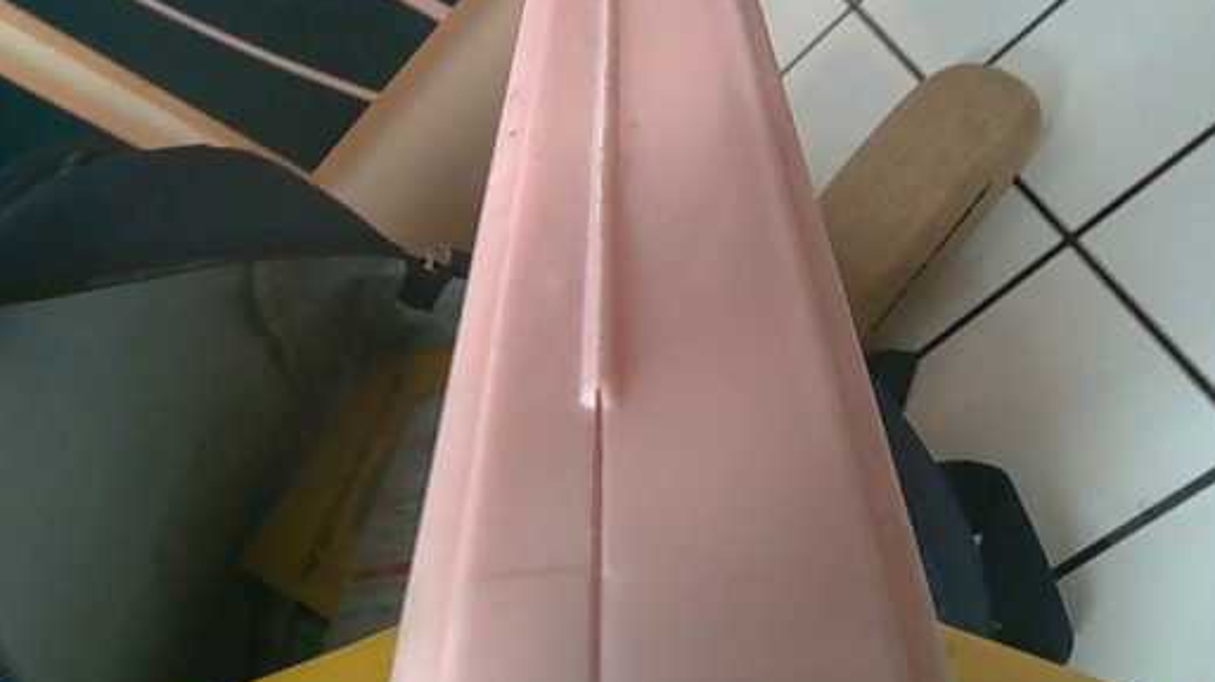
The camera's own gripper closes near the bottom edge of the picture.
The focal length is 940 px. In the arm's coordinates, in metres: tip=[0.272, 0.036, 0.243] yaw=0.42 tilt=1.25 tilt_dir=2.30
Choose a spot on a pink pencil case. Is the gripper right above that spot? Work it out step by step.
Pink pencil case: pixel (645, 323)
Spot straight below the gripper: below the image
Error right in the image ≈ 0.024 m
Error up in the image ≈ 0.013 m
Image right, in the arm's axes = (cos(yaw), sin(yaw)) = (cos(0.42), sin(0.42)) = (0.913, 0.408)
Image up, in the arm's axes = (-sin(yaw), cos(yaw)) = (-0.408, 0.913)
Move = error right × image right + error up × image up = 0.024 × (0.913, 0.408) + 0.013 × (-0.408, 0.913) = (0.017, 0.022) m
Target = tip + move = (0.272, 0.036) + (0.017, 0.022) = (0.289, 0.058) m
Distance to move = √(0.017² + 0.022²) = 0.028 m
Lined up (within 0.02 m)? 0.028 ≥ 0.02, so no
